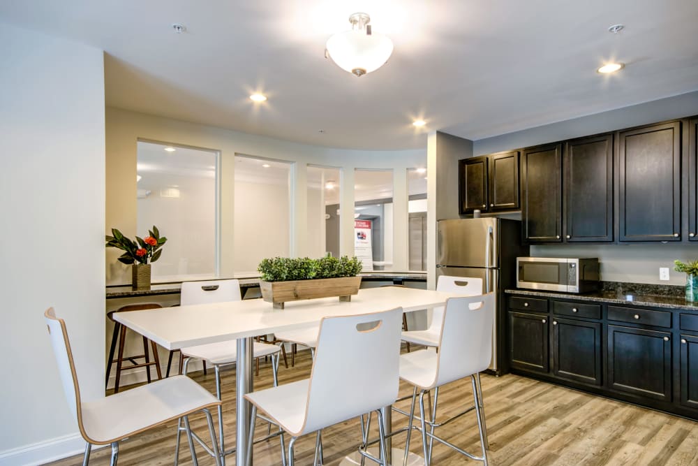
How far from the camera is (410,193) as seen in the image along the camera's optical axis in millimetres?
5719

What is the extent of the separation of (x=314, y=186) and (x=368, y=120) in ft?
4.87

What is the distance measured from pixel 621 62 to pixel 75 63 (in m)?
3.61

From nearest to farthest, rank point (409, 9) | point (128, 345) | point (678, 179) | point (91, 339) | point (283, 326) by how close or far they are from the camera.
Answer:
point (283, 326) → point (409, 9) → point (91, 339) → point (678, 179) → point (128, 345)

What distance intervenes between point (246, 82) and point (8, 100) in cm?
146

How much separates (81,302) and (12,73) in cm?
140

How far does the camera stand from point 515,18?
7.23 feet

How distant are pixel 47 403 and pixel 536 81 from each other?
12.9 feet

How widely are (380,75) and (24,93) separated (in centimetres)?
225

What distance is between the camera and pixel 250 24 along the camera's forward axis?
228 centimetres

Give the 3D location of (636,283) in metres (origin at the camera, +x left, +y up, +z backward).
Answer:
(-2.58, -0.45, -3.57)

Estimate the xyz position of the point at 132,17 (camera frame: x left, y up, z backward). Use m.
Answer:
(1.20, 1.19, -2.21)

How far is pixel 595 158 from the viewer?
356 centimetres

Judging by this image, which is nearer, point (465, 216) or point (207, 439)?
point (207, 439)

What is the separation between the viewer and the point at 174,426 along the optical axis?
2777 millimetres

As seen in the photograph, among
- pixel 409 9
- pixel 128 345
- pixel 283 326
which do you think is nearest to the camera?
pixel 283 326

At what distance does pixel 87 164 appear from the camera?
2521 millimetres

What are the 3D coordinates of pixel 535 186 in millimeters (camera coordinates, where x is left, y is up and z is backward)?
(-1859, 467, -3984)

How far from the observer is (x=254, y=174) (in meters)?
4.79

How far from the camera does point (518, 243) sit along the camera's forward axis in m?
4.09

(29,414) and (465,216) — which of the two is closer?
(29,414)

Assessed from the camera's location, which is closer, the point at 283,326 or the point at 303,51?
the point at 283,326

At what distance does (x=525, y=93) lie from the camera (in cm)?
331
